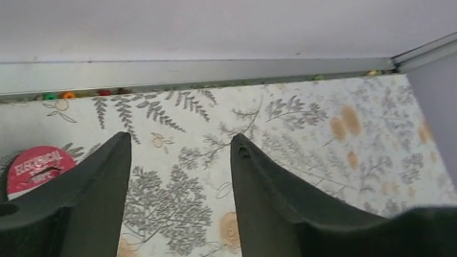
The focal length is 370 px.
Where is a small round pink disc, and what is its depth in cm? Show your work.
Pixel: (36, 170)
Endpoints: (7, 181), (65, 151)
Size in pixels = sqrt((65 - 7)^2 + (181 - 151)^2) = 65 px
Real size ≈ 3.3 cm
Distance = focal length * real size / size in pixels = 370 * 3.3 / 65 = 18.8 cm
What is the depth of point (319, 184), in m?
0.371
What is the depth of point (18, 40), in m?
0.198
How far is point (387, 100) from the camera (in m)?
0.558
